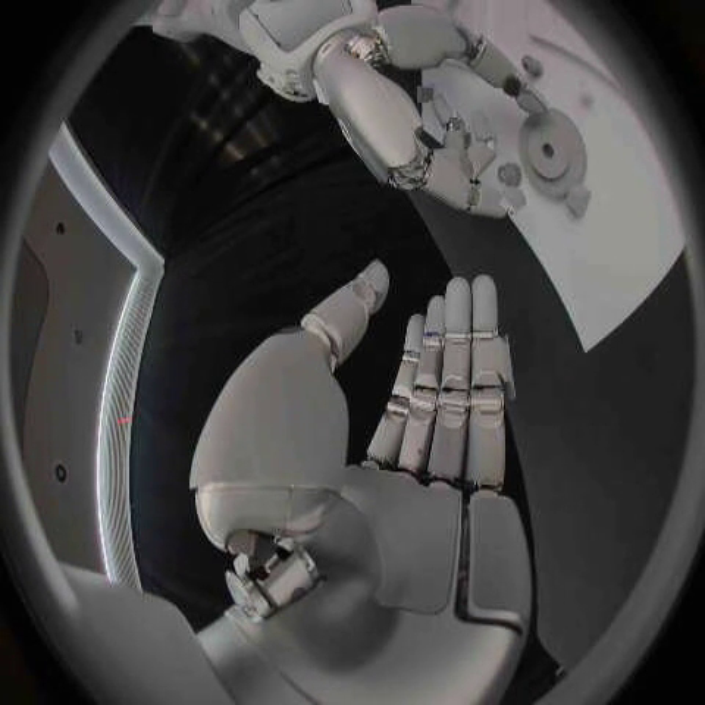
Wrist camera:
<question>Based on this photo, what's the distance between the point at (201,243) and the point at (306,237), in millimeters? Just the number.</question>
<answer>1027</answer>
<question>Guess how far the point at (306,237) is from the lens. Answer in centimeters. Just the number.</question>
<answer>97.5</answer>
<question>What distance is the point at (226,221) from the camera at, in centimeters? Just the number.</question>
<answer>125.3</answer>
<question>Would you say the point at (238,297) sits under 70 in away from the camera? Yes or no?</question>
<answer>Yes.</answer>
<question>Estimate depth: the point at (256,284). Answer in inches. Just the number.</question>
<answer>37.2</answer>
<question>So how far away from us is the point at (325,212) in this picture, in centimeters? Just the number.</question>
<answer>101.2</answer>
